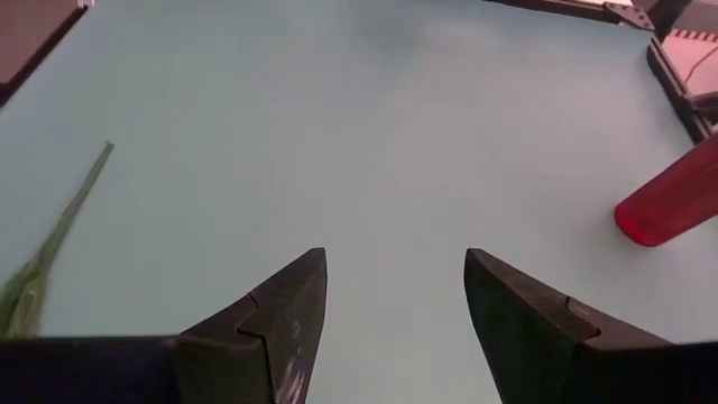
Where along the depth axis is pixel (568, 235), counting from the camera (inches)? 13.4
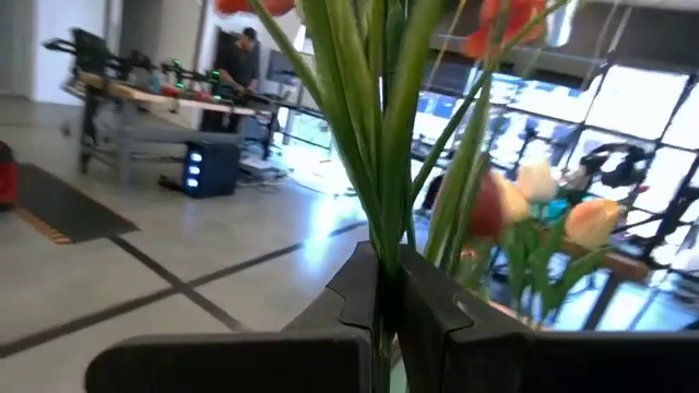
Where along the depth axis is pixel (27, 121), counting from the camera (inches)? 152.3
